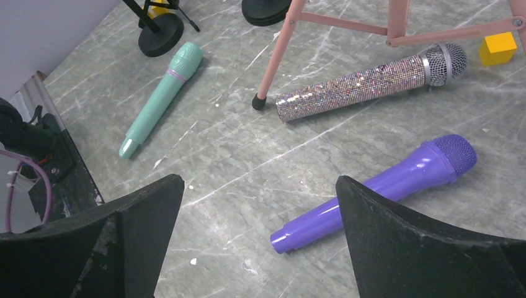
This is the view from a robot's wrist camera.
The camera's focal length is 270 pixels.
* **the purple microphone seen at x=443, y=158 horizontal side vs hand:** right
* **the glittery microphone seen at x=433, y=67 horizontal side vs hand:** right
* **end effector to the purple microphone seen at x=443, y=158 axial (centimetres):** 8.1
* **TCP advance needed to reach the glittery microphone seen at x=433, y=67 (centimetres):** 18.6
